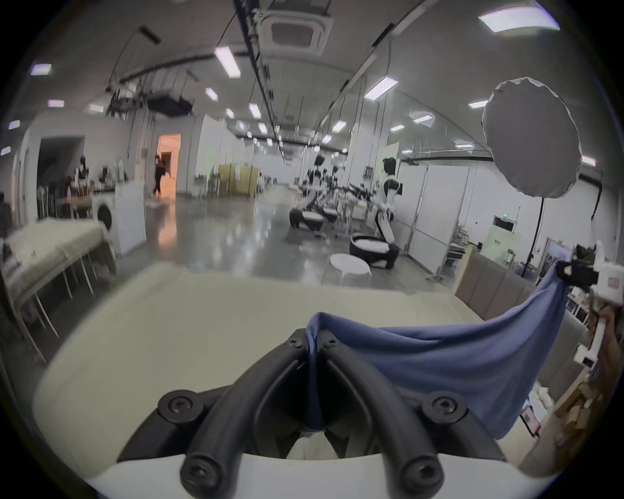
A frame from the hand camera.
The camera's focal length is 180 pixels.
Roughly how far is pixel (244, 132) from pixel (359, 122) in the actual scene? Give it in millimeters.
approx 4747 millimeters

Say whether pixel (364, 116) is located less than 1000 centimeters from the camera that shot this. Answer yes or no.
Yes

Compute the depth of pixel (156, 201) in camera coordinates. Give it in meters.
Roughly 4.478 meters from the viewpoint.

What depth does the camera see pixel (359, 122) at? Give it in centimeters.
About 485.7 centimeters from the camera.

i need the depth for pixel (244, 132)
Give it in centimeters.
I'd say 646.3 centimeters.

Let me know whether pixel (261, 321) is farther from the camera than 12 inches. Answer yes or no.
Yes

